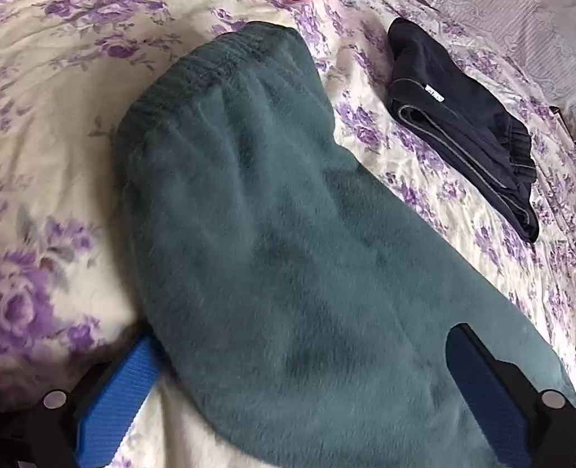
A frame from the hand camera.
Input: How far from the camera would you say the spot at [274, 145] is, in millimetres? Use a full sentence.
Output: The estimated depth of the spot at [274, 145] from the camera is 118 millimetres.
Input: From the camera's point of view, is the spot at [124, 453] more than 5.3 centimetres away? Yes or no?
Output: Yes
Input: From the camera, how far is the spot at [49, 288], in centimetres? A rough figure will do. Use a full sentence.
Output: The estimated depth of the spot at [49, 288] from the camera is 8 centimetres.
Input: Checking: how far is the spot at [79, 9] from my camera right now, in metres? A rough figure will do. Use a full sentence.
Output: The depth of the spot at [79, 9] is 0.13 metres.
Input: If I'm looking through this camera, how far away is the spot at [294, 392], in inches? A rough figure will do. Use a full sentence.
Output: Relative to the camera, the spot at [294, 392] sits at a depth of 4 inches.
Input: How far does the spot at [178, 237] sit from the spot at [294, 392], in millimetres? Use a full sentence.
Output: The 3D distance between the spot at [294, 392] and the spot at [178, 237] comes to 62 millimetres.
